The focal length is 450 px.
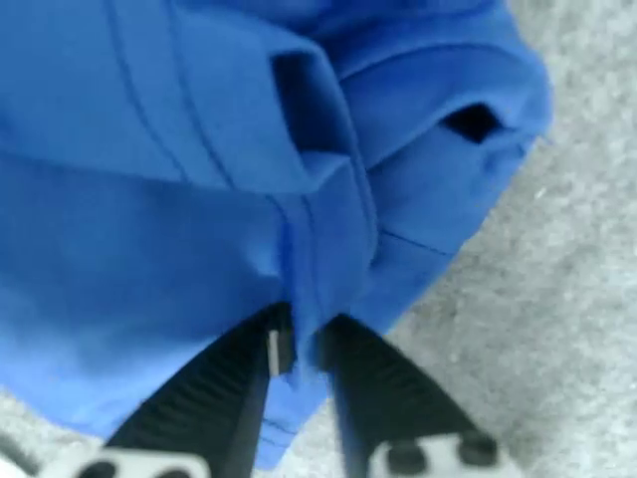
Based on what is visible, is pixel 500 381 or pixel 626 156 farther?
pixel 500 381

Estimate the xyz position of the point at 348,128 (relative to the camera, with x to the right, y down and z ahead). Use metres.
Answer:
(0.008, -0.027, 0.108)

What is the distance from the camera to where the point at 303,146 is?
111mm

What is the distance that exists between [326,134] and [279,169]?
0.014 metres

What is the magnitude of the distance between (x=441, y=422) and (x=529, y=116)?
0.241 ft

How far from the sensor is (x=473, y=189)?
121 mm

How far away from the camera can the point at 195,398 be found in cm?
9.2

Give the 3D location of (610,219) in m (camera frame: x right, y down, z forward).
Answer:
(0.086, -0.006, 0.132)

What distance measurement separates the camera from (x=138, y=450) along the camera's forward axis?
0.079 metres

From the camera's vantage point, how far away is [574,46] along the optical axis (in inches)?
4.23

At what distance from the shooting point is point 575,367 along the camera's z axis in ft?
0.531

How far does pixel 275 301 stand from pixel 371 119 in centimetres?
5.8

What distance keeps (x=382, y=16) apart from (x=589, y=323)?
12.1 centimetres

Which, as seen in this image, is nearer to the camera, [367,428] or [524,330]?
[367,428]

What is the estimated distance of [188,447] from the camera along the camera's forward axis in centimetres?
8.0

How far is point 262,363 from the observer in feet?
0.361

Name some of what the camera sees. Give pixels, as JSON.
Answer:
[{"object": "blue shirt", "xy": [200, 149]}]

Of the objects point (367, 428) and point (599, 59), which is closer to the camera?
point (367, 428)
